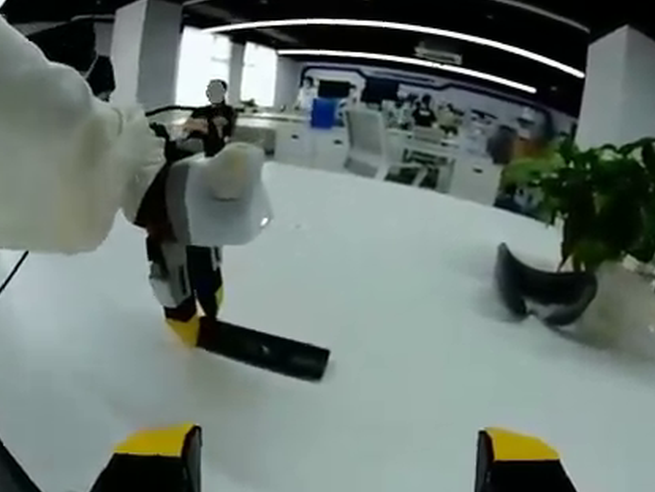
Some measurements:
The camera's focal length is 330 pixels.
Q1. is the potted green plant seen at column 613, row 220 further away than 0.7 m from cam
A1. no

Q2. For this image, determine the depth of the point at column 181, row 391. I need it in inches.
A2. 10.1

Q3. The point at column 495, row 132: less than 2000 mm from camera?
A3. no

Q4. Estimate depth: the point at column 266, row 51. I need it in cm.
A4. 518.0

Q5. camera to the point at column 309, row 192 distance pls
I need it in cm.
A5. 88.5

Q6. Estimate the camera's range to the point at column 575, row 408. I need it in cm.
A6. 25.7

